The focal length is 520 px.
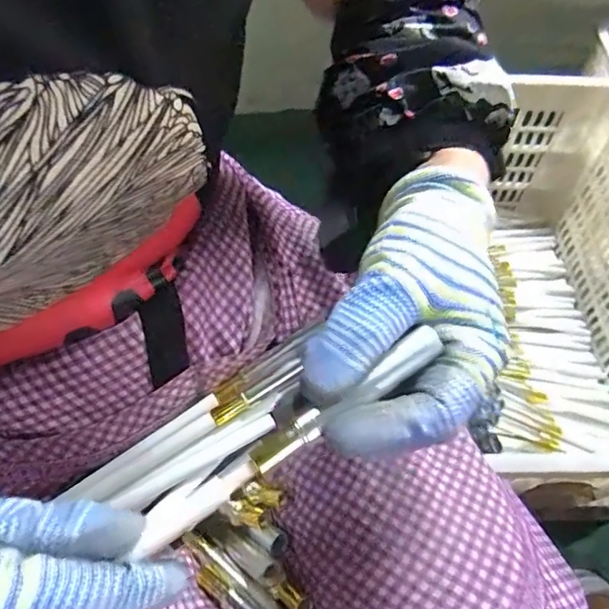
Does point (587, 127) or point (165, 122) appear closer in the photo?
point (165, 122)

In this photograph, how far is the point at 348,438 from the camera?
0.190 metres

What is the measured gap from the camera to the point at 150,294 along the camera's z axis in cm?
30.0

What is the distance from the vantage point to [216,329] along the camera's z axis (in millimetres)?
324

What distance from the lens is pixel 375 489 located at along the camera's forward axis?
27.4cm

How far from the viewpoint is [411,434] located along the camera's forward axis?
18.7 centimetres

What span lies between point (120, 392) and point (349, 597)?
170 mm

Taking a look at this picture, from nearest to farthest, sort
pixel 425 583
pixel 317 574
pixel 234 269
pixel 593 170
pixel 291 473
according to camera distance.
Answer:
pixel 425 583 → pixel 317 574 → pixel 291 473 → pixel 234 269 → pixel 593 170

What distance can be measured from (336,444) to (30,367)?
0.187 meters

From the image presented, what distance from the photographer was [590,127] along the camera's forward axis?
726 mm

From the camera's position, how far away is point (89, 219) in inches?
7.83

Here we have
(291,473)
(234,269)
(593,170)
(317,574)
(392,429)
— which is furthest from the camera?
(593,170)

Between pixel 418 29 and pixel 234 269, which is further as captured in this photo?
pixel 234 269

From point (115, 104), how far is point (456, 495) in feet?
0.806

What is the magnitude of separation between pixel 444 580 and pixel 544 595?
52mm

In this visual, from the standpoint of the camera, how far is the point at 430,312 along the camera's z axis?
20.7cm

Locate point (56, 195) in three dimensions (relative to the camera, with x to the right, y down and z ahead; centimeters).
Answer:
(-8.6, -3.7, 18.4)

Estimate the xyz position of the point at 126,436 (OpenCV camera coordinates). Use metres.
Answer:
(-0.107, 0.080, 0.309)

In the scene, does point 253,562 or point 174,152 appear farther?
point 253,562

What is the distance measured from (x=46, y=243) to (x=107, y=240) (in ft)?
0.103

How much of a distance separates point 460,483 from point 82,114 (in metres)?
0.251

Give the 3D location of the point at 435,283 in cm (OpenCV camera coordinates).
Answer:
(5.3, -0.8, 20.7)

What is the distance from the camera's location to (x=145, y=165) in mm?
198
